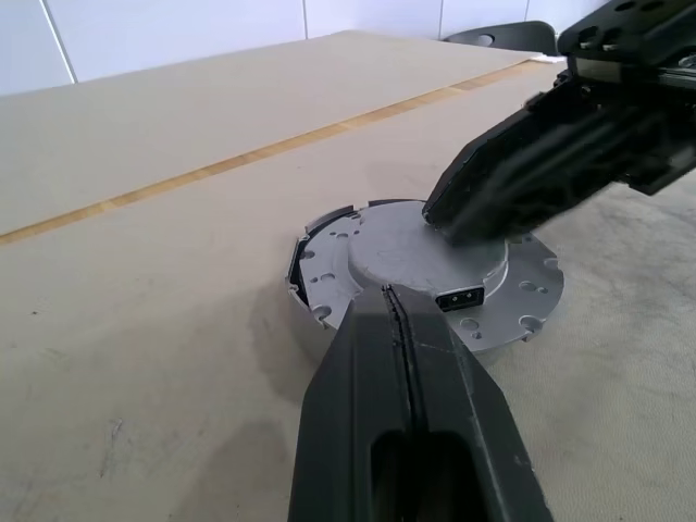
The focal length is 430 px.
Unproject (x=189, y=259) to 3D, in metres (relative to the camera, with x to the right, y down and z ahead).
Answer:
(-0.078, -0.002, 0.213)

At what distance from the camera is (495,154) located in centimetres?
14.5

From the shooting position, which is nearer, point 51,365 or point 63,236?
point 51,365

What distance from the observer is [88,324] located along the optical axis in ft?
0.59

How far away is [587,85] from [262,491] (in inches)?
6.58

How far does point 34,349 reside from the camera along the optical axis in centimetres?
16.8

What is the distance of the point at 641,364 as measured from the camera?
0.15 m

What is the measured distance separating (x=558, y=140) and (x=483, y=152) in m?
0.02

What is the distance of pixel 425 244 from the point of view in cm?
15.3

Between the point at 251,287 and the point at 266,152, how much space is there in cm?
15.2

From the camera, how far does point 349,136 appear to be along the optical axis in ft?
1.08

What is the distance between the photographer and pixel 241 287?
0.637 feet

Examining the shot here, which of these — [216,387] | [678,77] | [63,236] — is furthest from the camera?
[63,236]

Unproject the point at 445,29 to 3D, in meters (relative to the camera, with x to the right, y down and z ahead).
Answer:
(0.218, -0.508, 0.910)

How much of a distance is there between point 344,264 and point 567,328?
0.09m

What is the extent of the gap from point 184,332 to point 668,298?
203mm

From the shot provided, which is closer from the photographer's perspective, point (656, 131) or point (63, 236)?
point (656, 131)

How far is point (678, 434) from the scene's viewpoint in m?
0.13

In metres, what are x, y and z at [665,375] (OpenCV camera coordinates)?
(0.112, 0.040, 0.144)

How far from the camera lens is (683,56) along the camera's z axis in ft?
0.39

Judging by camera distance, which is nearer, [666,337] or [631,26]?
[631,26]

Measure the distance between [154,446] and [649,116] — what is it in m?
0.19

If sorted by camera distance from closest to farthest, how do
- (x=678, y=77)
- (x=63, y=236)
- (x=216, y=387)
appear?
(x=678, y=77), (x=216, y=387), (x=63, y=236)
